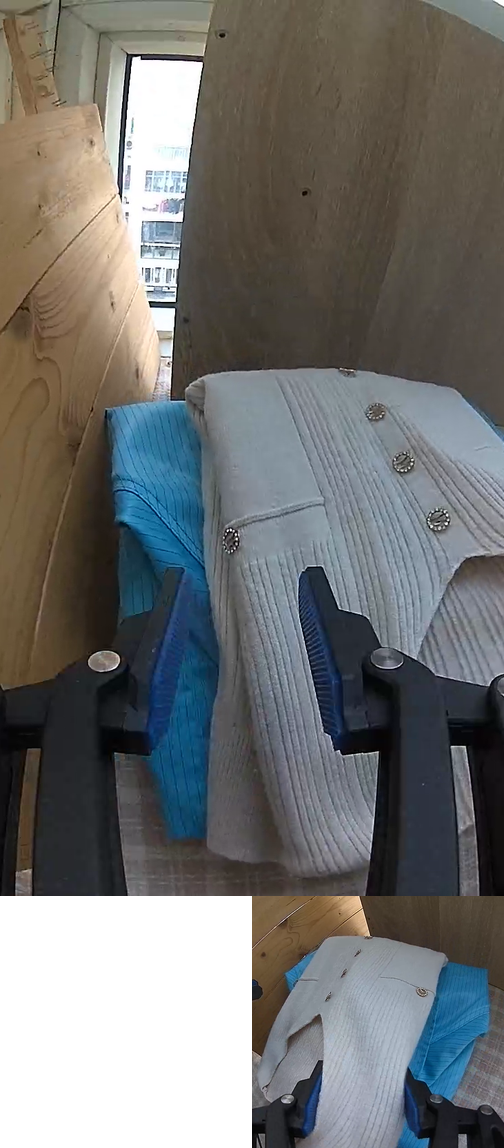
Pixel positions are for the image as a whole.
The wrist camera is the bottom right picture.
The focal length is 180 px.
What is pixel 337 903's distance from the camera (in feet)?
1.071

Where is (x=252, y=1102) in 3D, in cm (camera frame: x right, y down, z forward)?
(-25.2, 16.9, 27.0)

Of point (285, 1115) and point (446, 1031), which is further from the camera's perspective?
point (446, 1031)

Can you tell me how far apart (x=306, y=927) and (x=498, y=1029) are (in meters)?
0.392

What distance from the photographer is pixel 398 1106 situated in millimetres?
96

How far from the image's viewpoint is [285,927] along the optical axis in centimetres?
26.5

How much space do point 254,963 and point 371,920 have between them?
0.228 m

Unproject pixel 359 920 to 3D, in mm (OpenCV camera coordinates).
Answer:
(-41, -251, 387)

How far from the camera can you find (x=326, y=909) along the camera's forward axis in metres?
0.313

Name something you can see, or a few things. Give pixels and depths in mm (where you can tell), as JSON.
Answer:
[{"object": "blue striped garment", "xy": [456, 1028], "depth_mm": 179}, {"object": "cream ribbed cardigan", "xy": [360, 1042]}]

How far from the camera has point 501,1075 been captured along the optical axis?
0.206 meters

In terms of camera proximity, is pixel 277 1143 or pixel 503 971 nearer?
pixel 277 1143

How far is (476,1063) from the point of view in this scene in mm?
227

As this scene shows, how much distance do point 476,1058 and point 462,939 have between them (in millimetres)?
180

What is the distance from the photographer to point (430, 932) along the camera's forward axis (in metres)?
0.256

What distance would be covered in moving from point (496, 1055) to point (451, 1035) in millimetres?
117

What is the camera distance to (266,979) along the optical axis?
27.0cm
